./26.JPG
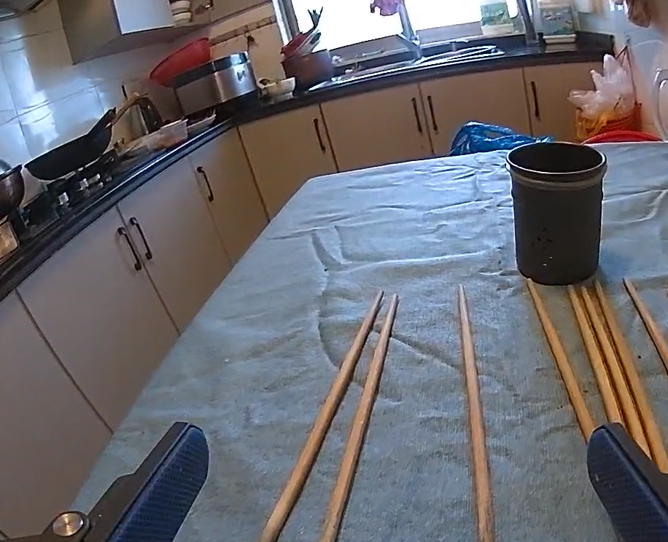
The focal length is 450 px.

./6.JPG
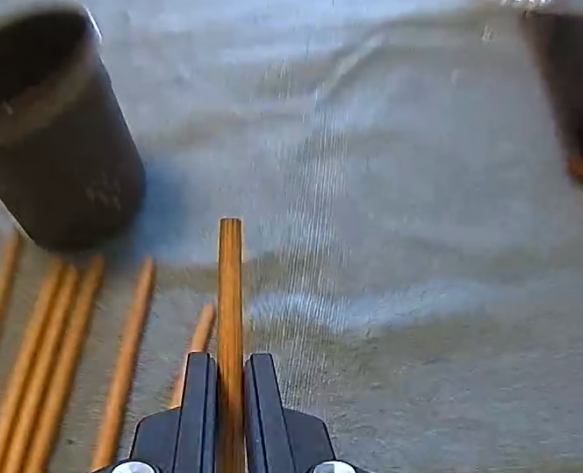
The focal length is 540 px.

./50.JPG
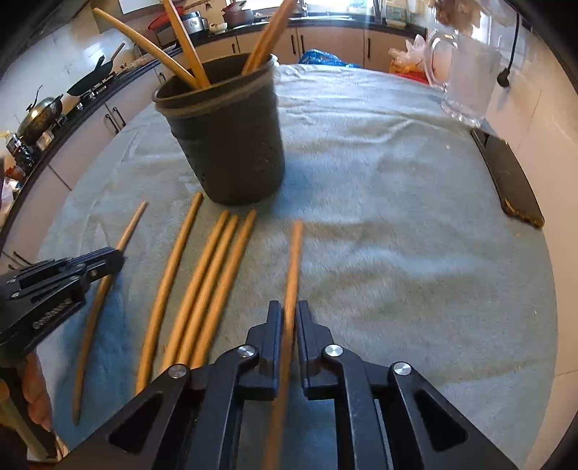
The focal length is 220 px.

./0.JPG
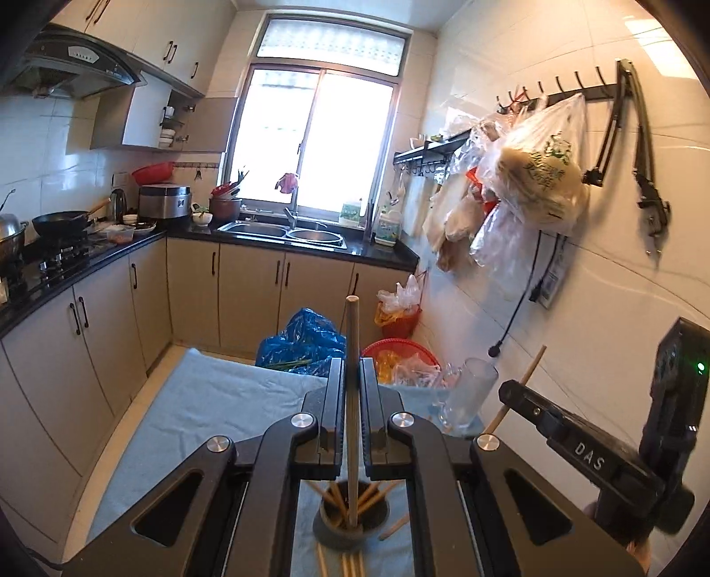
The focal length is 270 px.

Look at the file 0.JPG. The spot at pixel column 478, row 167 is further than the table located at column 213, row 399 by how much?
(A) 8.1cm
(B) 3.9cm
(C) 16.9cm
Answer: (A)
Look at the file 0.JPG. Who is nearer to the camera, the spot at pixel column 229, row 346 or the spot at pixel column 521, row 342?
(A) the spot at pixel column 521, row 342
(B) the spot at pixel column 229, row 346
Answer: (A)
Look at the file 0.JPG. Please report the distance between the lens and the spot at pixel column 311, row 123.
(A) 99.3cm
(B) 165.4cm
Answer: (B)
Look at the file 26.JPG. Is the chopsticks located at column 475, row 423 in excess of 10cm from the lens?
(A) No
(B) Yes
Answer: (B)
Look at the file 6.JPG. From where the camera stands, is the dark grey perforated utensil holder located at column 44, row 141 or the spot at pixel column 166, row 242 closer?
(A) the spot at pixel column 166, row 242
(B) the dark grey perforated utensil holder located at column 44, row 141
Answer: (B)
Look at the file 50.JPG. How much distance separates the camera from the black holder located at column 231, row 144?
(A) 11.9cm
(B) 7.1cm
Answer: (A)
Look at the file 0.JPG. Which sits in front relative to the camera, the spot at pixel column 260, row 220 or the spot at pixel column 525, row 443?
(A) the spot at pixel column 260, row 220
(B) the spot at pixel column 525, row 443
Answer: (B)
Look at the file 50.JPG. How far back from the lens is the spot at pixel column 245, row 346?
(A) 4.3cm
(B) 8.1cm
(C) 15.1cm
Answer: (B)
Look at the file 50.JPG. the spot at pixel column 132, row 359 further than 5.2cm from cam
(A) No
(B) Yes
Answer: (B)
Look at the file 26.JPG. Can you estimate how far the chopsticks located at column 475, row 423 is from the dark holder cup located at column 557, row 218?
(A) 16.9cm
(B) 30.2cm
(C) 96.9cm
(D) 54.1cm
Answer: (A)
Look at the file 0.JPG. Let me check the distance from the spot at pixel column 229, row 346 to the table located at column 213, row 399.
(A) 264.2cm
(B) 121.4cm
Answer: (B)
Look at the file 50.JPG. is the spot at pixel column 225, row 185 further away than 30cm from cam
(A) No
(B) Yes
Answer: (A)
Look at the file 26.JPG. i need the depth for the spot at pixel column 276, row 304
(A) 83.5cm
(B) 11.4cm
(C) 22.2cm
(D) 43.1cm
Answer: (D)
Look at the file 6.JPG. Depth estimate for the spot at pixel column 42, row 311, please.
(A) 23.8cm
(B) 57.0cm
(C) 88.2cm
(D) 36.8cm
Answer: (A)
